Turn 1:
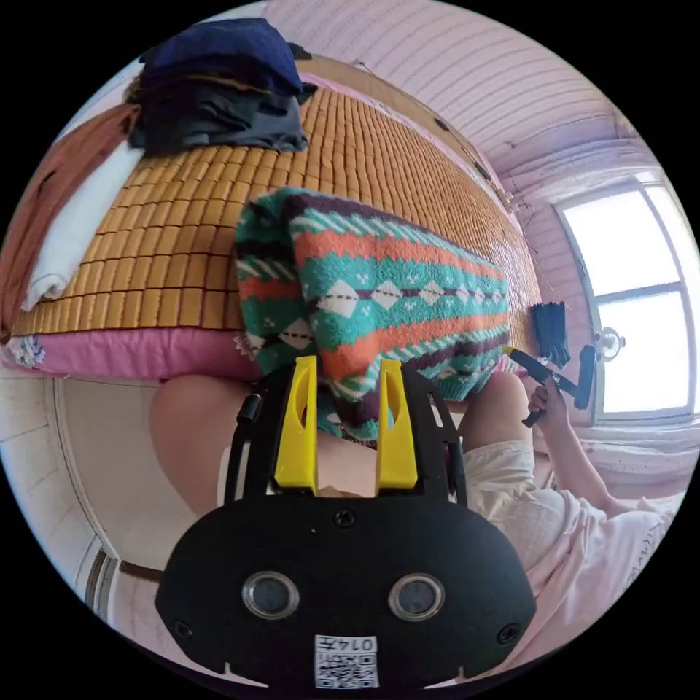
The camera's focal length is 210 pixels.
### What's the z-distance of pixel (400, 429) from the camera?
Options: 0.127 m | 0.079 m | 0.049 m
0.079 m

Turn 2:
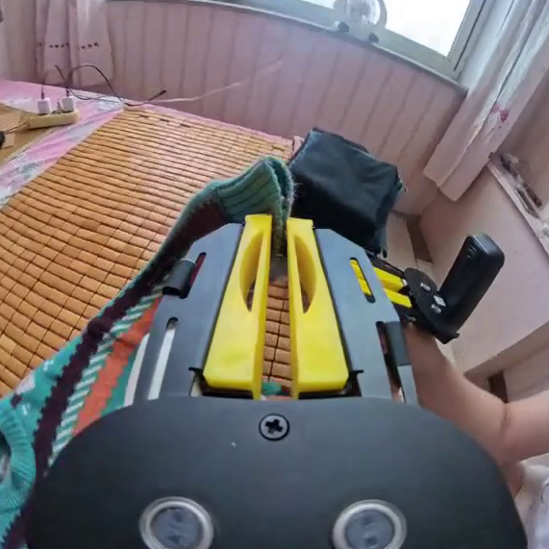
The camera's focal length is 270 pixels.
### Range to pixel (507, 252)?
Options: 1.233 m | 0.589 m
1.233 m

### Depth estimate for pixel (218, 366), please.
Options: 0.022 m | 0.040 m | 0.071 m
0.071 m

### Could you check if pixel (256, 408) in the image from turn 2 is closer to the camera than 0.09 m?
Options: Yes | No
Yes

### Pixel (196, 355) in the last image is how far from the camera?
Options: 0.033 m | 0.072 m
0.072 m

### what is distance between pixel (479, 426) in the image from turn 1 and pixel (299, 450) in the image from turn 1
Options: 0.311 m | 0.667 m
0.667 m

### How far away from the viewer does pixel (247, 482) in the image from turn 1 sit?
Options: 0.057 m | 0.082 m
0.057 m

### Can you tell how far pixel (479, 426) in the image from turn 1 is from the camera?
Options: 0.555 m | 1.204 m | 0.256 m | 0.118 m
0.555 m

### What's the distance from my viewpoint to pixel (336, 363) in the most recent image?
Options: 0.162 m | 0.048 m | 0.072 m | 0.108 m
0.072 m

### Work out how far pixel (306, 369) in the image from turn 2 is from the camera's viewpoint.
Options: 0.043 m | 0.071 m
0.071 m

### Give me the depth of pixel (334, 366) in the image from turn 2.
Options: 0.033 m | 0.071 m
0.071 m

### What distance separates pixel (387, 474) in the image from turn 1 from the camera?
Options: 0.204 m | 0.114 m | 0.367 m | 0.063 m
0.063 m

